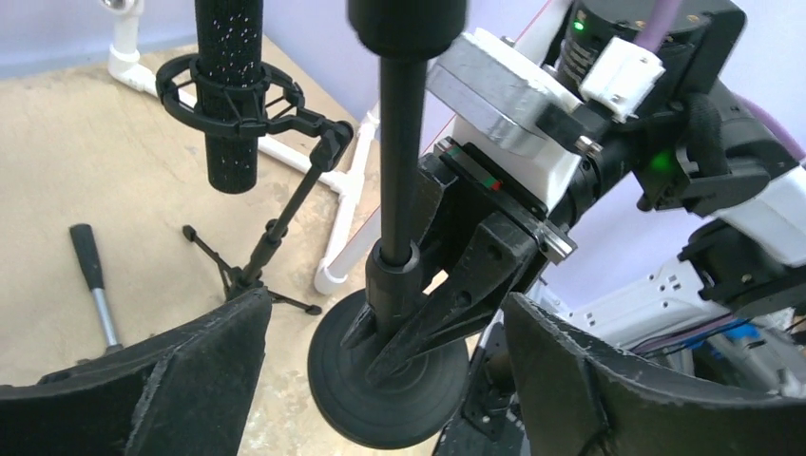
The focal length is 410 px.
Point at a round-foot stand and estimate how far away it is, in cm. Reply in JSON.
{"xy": [387, 415], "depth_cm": 24.6}
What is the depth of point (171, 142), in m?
0.567
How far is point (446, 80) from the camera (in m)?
0.138
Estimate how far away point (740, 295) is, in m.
0.399
